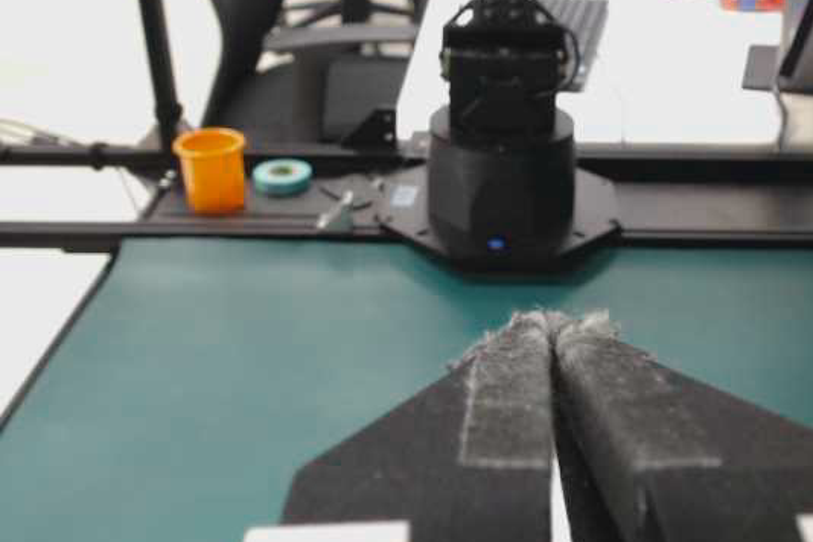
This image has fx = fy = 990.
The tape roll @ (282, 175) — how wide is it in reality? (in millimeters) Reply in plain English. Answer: The width of the tape roll @ (282, 175) is 57 mm.
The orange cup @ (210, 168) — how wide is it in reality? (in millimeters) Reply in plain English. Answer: The width of the orange cup @ (210, 168) is 55 mm.
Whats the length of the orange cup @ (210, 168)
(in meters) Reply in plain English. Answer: In the real world, the longest dimension of the orange cup @ (210, 168) is about 0.083 m.
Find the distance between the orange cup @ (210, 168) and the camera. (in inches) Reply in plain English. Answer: From where the picture was taken, the orange cup @ (210, 168) is about 34.2 in away.
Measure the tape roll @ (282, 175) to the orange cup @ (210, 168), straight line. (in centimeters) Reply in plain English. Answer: The distance of the tape roll @ (282, 175) from the orange cup @ (210, 168) is about 8.8 cm.
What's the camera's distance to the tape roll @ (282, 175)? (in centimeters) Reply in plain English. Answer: Measured from the camera, the tape roll @ (282, 175) is 94.1 cm away.
